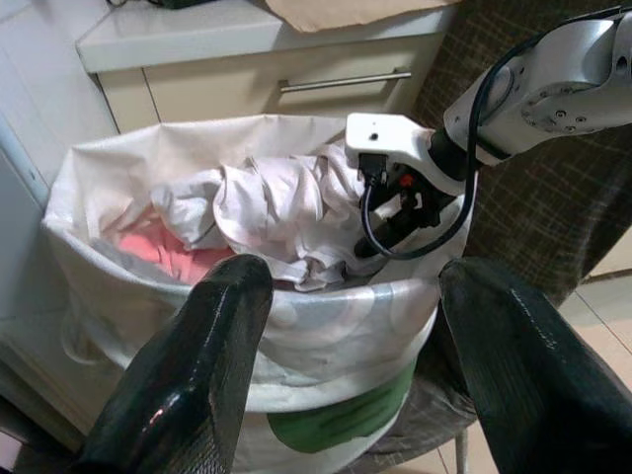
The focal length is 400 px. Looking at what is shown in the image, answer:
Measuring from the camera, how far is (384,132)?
0.316 m

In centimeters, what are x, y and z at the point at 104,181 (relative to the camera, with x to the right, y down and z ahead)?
(-23.1, -6.0, 42.5)

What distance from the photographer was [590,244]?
35.9 centimetres

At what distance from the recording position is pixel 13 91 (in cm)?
33.6

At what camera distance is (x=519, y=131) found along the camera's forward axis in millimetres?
268

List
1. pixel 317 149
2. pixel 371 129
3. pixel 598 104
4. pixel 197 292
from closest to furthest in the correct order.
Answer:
pixel 197 292 < pixel 598 104 < pixel 371 129 < pixel 317 149

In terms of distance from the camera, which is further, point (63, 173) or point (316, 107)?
point (316, 107)

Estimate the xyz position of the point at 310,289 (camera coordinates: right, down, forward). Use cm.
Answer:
(-1.0, 5.4, 41.5)

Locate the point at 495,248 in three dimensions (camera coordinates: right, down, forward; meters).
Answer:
(0.192, 0.012, 0.437)

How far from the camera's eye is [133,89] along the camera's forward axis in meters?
0.553

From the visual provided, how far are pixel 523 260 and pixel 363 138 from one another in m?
0.225

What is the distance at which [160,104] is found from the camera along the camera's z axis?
57.3cm

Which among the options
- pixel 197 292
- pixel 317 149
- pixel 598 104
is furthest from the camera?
pixel 317 149

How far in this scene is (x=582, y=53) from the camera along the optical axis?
0.218m

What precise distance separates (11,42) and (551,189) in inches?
19.95

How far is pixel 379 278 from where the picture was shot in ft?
1.225

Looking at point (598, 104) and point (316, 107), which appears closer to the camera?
point (598, 104)

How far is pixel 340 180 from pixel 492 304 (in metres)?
0.370

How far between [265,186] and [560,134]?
292 mm

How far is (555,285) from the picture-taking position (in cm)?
39.5

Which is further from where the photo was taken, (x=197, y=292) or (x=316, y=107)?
(x=316, y=107)

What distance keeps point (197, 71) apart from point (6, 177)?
292 mm

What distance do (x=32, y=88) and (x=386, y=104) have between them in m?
0.472
